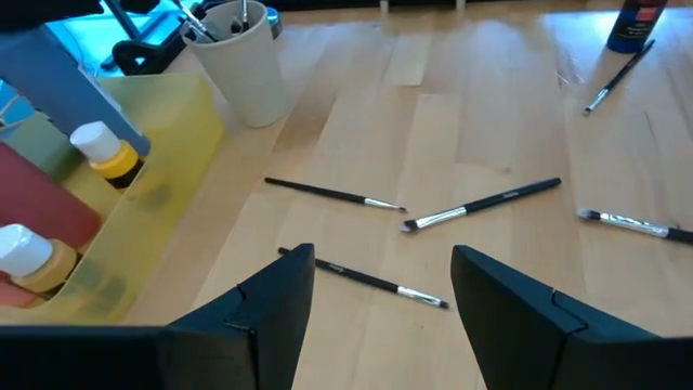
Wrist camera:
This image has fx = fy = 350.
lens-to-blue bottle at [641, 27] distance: 0.35 metres
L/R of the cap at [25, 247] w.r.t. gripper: left
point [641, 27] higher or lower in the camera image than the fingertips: higher
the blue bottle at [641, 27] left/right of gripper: right
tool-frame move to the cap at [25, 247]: left by 0.21 metres, down by 0.05 metres, forward by 0.09 metres
